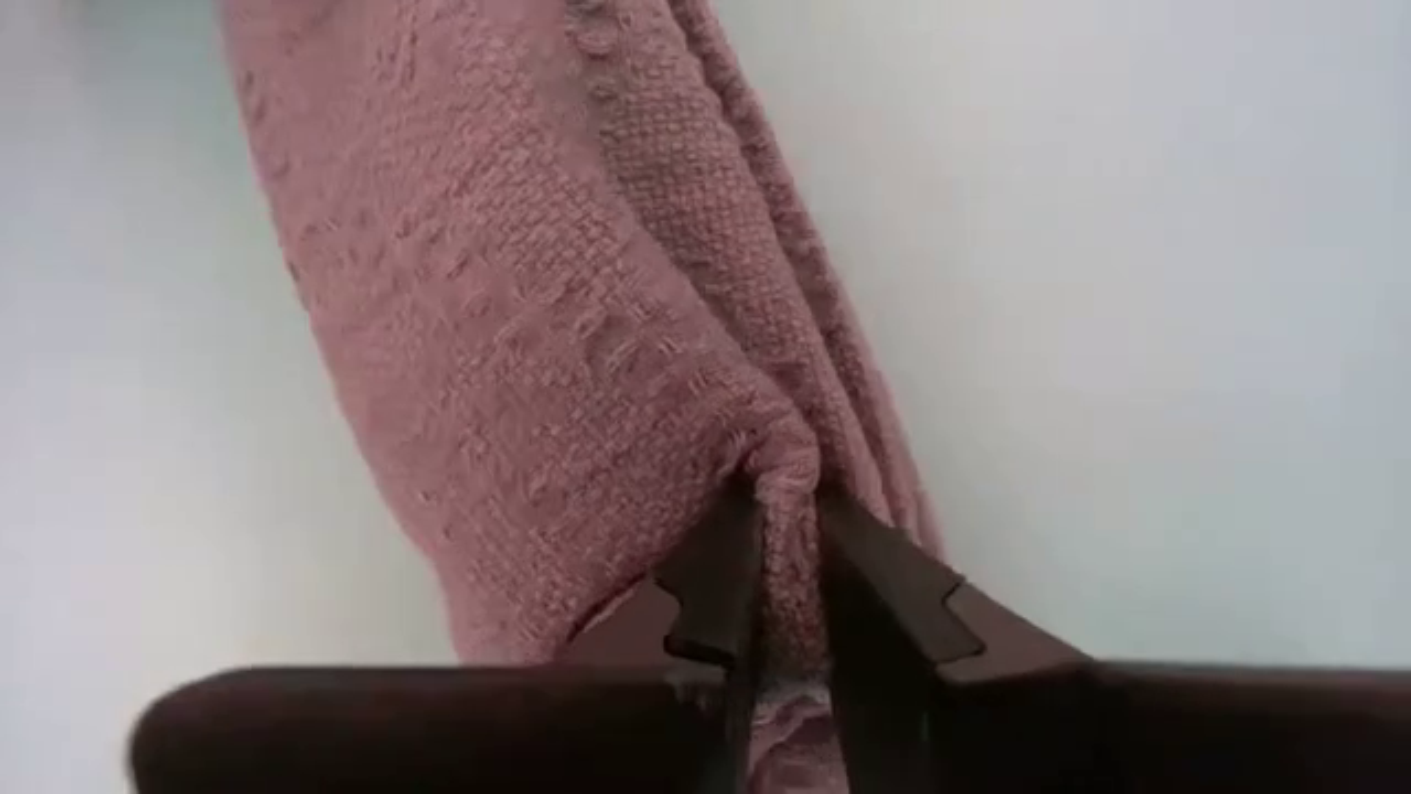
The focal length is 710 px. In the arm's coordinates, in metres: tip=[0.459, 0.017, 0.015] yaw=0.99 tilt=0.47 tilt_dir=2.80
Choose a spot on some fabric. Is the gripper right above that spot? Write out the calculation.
Fabric: pixel (580, 318)
Going straight down, the gripper lands at: (776, 519)
Error right in the picture: about -0.027 m
Error up in the picture: about 0.029 m
Picture right, in the arm's axes = (cos(yaw), sin(yaw)) = (cos(0.99), sin(0.99)) = (0.549, 0.836)
Picture up, in the arm's axes = (-sin(yaw), cos(yaw)) = (-0.836, 0.549)
Move = error right * picture right + error up * picture up = -0.027 * (0.549, 0.836) + 0.029 * (-0.836, 0.549) = (-0.039, -0.007) m
New position = tip + move = (0.459, 0.017) + (-0.039, -0.007) = (0.420, 0.010) m
Distance to move = sqrt((-0.039)^2 + (-0.007)^2) = 0.040 m
Lined up (within 0.02 m)? 0.040 >= 0.02, so no
